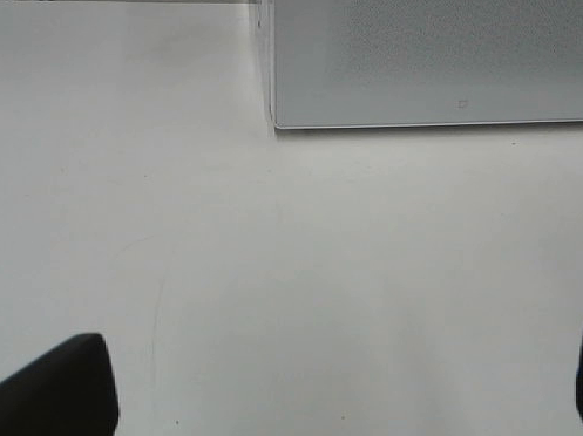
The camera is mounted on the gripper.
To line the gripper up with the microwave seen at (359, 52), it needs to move 1.4cm right.
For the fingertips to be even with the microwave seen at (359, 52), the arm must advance 38.8cm.
